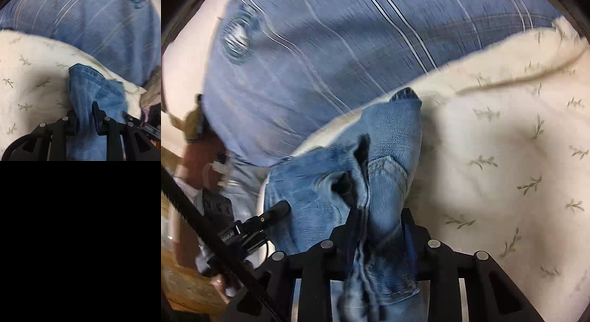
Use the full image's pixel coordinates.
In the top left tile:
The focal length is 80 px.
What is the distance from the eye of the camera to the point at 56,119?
13.0 centimetres

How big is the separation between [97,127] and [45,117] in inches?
3.99

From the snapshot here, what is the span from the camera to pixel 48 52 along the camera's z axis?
0.164m

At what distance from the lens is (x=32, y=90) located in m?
0.124

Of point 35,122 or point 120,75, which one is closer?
point 35,122

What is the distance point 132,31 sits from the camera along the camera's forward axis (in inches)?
7.90

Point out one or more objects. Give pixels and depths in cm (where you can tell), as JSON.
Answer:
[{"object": "blue plaid blanket", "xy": [97, 27], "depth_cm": 20.0}, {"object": "grey-beige cloth", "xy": [155, 86]}, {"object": "bed", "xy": [27, 74], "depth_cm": 12.5}]

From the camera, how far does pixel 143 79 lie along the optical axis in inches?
16.31

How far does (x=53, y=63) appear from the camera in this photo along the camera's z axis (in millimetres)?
169

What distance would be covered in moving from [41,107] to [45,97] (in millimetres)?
23

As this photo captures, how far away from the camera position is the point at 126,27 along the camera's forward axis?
0.192m

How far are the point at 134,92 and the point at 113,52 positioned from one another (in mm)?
340

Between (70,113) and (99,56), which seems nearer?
(70,113)

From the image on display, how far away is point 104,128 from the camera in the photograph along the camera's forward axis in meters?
0.063

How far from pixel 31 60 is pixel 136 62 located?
0.440 metres

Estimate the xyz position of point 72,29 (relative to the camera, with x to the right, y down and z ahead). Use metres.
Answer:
(-0.029, -0.160, 0.199)

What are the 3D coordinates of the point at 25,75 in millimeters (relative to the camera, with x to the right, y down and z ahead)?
(-108, -10, 121)

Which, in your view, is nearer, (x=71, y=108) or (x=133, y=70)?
(x=71, y=108)
